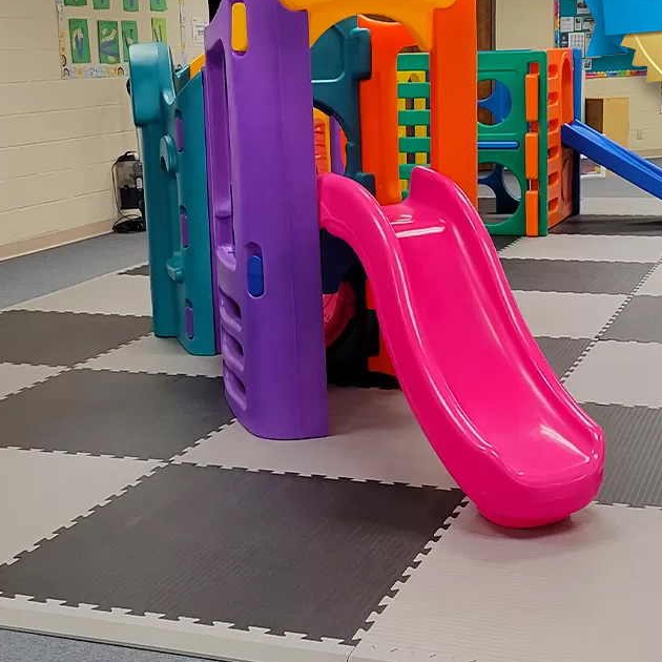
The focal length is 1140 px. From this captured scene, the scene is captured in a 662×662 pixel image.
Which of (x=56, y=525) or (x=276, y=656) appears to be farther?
(x=56, y=525)

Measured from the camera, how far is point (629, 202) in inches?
361

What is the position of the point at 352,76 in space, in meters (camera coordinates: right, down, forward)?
(0.08, -0.97, 4.34)

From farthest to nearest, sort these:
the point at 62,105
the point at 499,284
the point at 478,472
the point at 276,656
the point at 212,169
the point at 62,105 → the point at 212,169 → the point at 499,284 → the point at 478,472 → the point at 276,656

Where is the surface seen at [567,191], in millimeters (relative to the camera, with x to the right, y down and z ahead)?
(1789, -1052, 8499)

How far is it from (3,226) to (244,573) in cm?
536

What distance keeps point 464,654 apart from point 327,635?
1.00ft

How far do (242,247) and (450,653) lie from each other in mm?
1729

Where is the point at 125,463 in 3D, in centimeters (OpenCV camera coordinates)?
(-63, 41, 354)

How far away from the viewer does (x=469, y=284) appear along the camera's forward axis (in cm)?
346

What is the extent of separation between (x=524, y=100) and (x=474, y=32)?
365 cm

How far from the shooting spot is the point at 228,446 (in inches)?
144

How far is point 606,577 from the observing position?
262 cm

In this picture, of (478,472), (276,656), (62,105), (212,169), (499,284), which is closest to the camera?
(276,656)

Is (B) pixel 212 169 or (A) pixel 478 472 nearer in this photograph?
(A) pixel 478 472

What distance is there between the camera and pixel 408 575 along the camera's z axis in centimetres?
270

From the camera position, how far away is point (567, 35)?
12.4 meters

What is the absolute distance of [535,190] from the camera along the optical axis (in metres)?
7.57

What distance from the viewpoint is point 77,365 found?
4704 millimetres

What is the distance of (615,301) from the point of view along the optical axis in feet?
18.2

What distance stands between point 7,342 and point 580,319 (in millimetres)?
2583

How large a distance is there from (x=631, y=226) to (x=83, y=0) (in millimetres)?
4208

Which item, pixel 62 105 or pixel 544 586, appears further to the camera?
pixel 62 105
